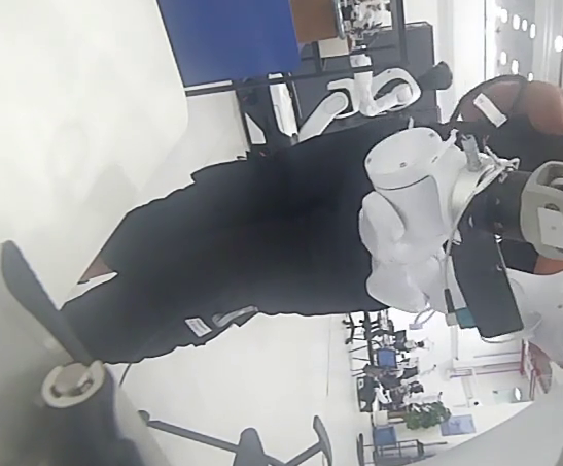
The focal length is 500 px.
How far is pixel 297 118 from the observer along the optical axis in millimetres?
3842

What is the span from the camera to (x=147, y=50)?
60.9cm

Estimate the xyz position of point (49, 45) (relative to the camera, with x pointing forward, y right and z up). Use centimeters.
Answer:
(42.8, -18.7, 15.1)

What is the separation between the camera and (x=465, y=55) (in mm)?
7016

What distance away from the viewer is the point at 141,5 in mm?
611

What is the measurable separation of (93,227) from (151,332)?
0.68 metres

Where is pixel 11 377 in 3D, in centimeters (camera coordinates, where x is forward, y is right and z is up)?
(8.6, -4.4, -2.4)

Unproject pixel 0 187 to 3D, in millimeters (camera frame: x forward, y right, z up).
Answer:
(356, -187, 30)

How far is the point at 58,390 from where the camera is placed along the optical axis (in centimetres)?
8.3

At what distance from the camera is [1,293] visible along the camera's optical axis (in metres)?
0.10

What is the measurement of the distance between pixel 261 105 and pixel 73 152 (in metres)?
3.15

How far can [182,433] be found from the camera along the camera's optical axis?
1767 mm

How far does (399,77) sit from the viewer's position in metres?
3.33

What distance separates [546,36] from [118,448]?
7885 mm

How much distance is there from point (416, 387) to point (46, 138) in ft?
20.99

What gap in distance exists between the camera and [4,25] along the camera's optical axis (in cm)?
37.9
